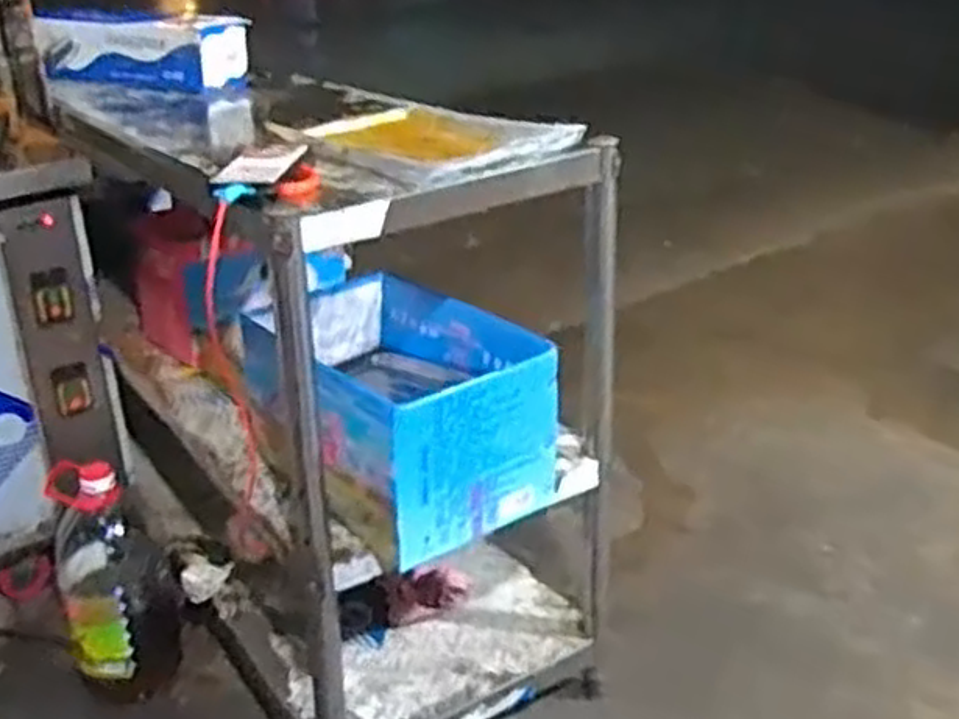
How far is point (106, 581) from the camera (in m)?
1.447
